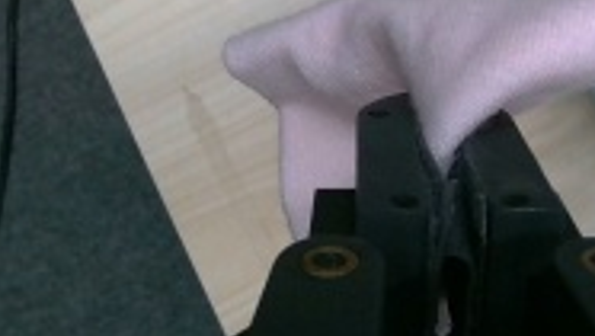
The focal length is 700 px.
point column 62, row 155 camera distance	39.5 in.
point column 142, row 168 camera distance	38.7 in.
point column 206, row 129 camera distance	12.4 in.
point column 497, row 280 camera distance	3.2 in.
